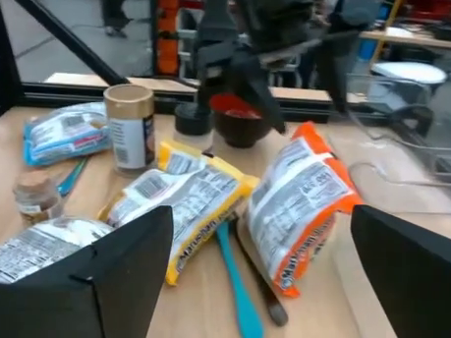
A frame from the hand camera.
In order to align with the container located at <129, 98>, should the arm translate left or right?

left

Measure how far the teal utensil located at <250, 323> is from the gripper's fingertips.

19.9 cm

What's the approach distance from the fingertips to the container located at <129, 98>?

28.1 cm

